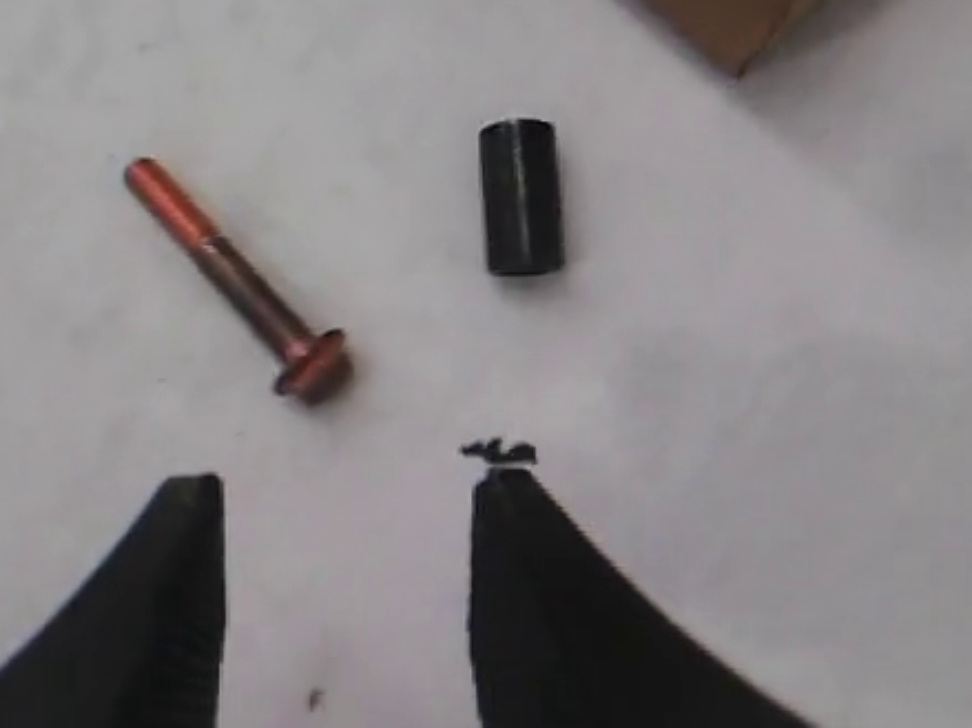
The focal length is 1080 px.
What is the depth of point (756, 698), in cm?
7.7
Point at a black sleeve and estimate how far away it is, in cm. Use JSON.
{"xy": [521, 198], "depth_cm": 24.0}
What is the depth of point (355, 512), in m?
0.241
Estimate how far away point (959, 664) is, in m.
0.233
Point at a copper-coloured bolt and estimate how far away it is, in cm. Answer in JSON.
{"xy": [235, 286], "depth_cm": 24.0}
